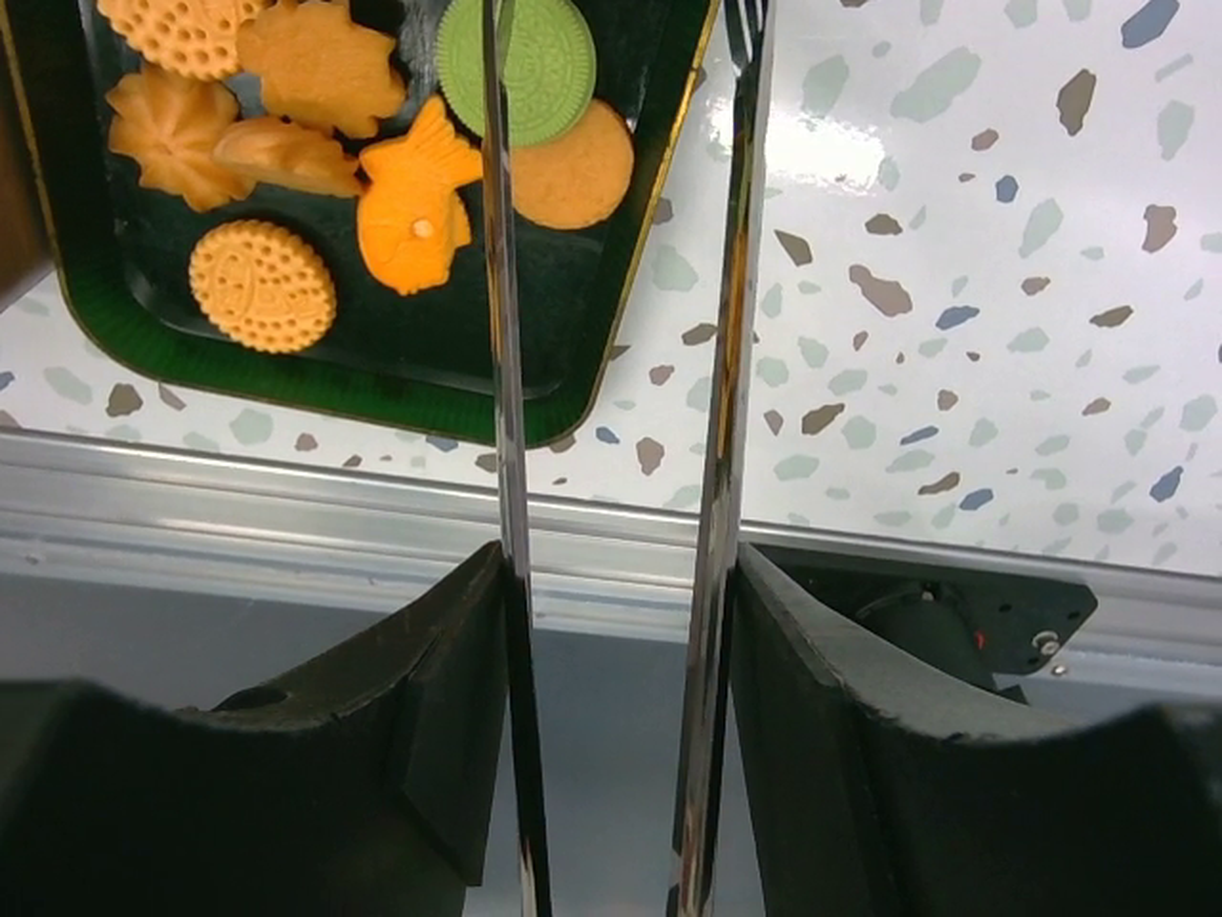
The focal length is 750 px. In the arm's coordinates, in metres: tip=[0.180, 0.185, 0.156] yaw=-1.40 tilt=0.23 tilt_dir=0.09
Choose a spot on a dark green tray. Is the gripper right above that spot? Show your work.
Dark green tray: pixel (405, 362)
Spot straight below the gripper: (615, 293)
Error right in the picture ≈ -0.081 m
Error up in the picture ≈ -0.038 m
Picture right, in the arm's axes = (cos(yaw), sin(yaw)) = (cos(-1.40), sin(-1.40)) = (0.170, -0.985)
Picture up, in the arm's axes = (-sin(yaw), cos(yaw)) = (0.985, 0.170)
Move = error right × picture right + error up × picture up = -0.081 × (0.170, -0.985) + (-0.038) × (0.985, 0.170) = (-0.051, 0.073) m
Target = tip + move = (0.180, 0.185) + (-0.051, 0.073) = (0.129, 0.258) m
Length of the move = √((-0.051)² + 0.073²) = 0.089 m
Lined up (within 0.02 m)? 0.089 ≥ 0.02, so no
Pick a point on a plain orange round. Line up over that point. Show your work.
Plain orange round: pixel (569, 180)
Spot straight below the gripper: (615, 293)
Error right in the picture ≈ -0.013 m
Error up in the picture ≈ 0.035 m
Picture right, in the arm's axes = (cos(yaw), sin(yaw)) = (cos(-1.40), sin(-1.40)) = (0.170, -0.985)
Picture up, in the arm's axes = (-sin(yaw), cos(yaw)) = (0.985, 0.170)
Move = error right × picture right + error up × picture up = -0.013 × (0.170, -0.985) + 0.035 × (0.985, 0.170) = (0.032, 0.019) m
Target = tip + move = (0.180, 0.185) + (0.032, 0.019) = (0.212, 0.204) m
Length of the move = √(0.032² + 0.019²) = 0.037 m
Lined up before the move (within 0.02 m)? 0.037 ≥ 0.02, so no
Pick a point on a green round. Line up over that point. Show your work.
Green round: pixel (548, 67)
Spot straight below the gripper: (615, 293)
Error right in the picture ≈ -0.018 m
Error up in the picture ≈ 0.068 m
Picture right, in the arm's axes = (cos(yaw), sin(yaw)) = (cos(-1.40), sin(-1.40)) = (0.170, -0.985)
Picture up, in the arm's axes = (-sin(yaw), cos(yaw)) = (0.985, 0.170)
Move = error right × picture right + error up × picture up = -0.018 × (0.170, -0.985) + 0.068 × (0.985, 0.170) = (0.064, 0.029) m
Target = tip + move = (0.180, 0.185) + (0.064, 0.029) = (0.244, 0.214) m
Length of the move = √(0.064² + 0.029²) = 0.070 m
Lined up before the move (within 0.02 m)? 0.070 ≥ 0.02, so no
